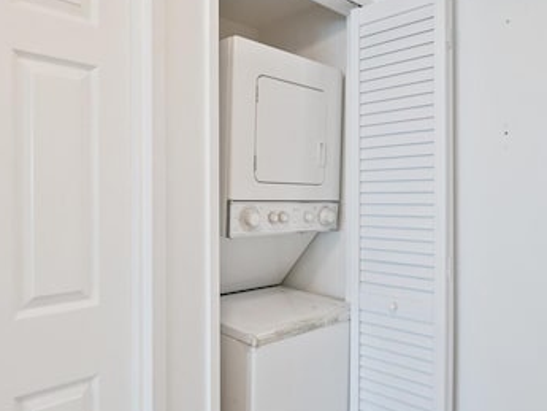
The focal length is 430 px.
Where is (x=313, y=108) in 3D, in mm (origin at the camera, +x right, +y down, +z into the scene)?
(174, -449, 1990)

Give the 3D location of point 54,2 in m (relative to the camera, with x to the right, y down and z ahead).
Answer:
(-0.60, -0.55, 1.09)

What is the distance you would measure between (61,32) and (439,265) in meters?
1.58

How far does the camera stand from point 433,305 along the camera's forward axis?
1829 mm

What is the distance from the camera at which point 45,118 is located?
3.56ft

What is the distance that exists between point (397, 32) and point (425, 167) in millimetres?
603

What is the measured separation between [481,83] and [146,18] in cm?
134

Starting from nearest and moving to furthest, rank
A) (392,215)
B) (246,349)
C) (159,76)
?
1. (159,76)
2. (246,349)
3. (392,215)

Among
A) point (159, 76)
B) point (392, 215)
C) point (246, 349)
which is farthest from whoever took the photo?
point (392, 215)

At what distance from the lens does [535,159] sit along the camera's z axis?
169 cm

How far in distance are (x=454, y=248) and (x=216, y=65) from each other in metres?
1.23

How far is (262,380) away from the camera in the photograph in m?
1.64

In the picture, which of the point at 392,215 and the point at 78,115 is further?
the point at 392,215

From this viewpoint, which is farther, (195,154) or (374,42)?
(374,42)

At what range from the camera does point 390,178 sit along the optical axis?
193 centimetres

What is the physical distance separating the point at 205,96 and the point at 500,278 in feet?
4.40

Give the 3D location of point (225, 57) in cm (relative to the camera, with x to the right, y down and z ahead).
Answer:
(-19, -59, 167)

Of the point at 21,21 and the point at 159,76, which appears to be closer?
the point at 21,21

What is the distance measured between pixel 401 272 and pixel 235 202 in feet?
2.57

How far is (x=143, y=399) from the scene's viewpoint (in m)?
1.28

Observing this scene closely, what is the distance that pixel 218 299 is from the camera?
1445mm

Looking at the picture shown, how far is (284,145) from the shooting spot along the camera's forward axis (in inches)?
73.9

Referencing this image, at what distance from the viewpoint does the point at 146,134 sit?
4.07 ft
